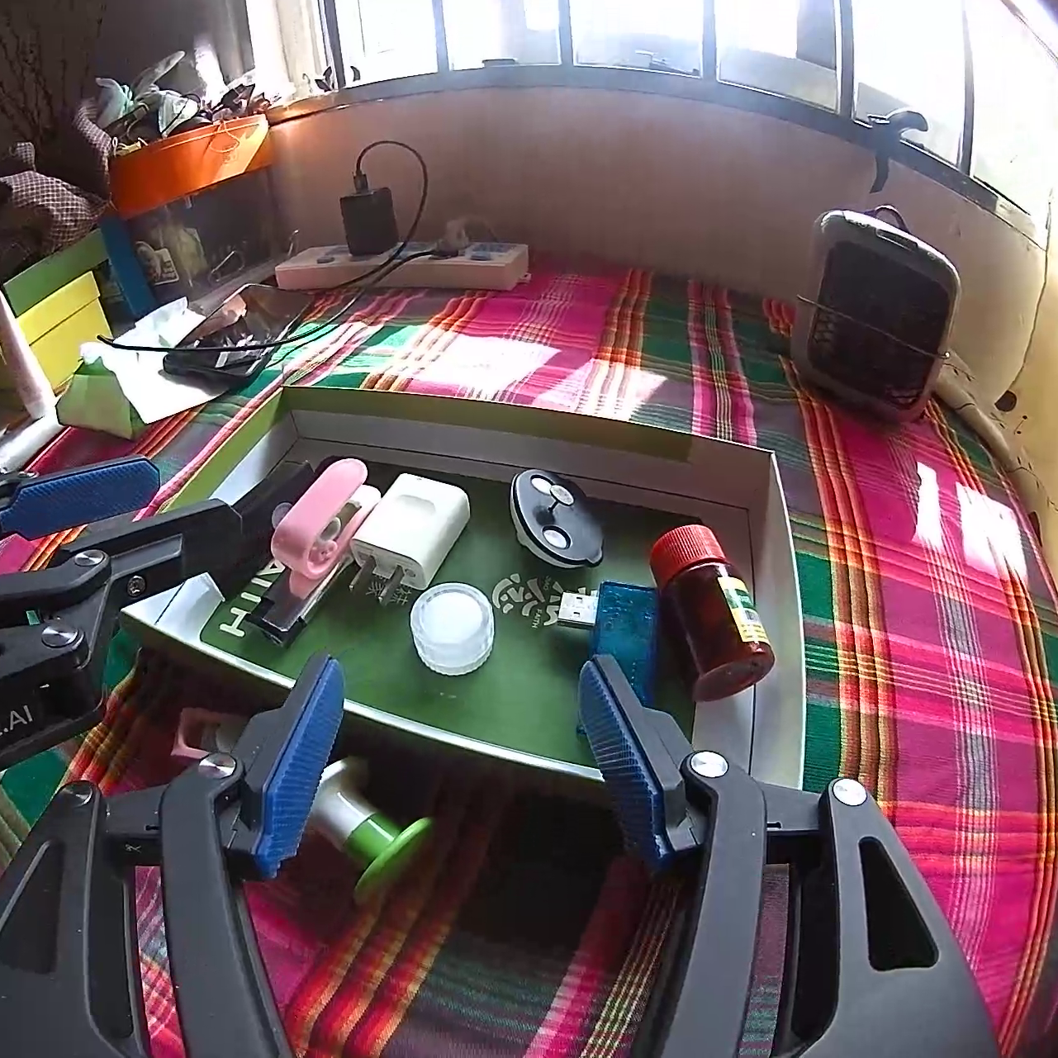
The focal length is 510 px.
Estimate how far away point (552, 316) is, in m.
0.366
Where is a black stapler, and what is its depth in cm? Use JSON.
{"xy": [282, 609], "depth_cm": 18.2}
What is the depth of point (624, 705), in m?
0.092
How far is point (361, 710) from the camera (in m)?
0.127
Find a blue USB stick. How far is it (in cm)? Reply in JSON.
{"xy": [614, 621], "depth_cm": 16.4}
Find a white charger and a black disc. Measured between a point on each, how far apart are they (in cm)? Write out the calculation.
White charger: at (411, 530), depth ≈ 19.1 cm
Black disc: at (556, 518), depth ≈ 19.2 cm
Difference across the image ≈ 5.5 cm
Depth difference = 19.2 - 19.1 = 0.1 cm
Distance = sqrt(difference across the image^2 + depth difference^2) = sqrt(5.5^2 + 0.1^2) = 5.5 cm
